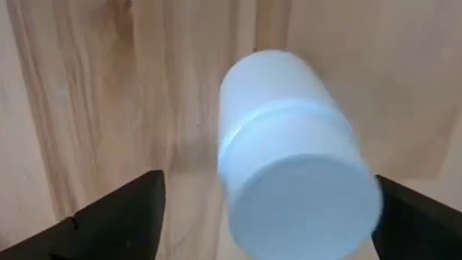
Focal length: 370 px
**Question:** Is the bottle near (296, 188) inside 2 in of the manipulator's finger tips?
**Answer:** Yes

